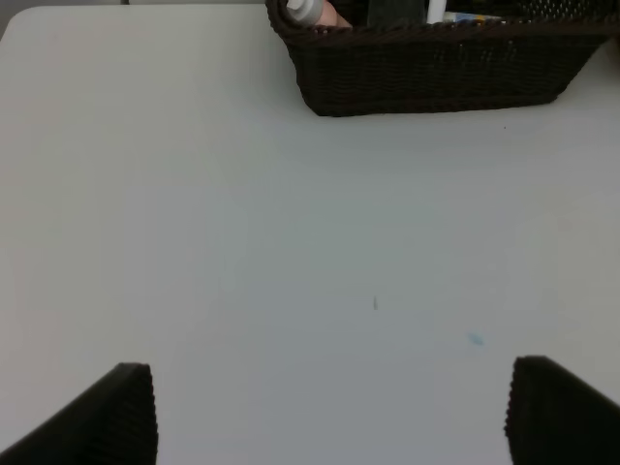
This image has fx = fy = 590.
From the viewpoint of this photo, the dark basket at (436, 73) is 46.6 centimeters away.
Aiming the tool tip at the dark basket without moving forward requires 9.4 centimeters right and 1.1 centimeters up.
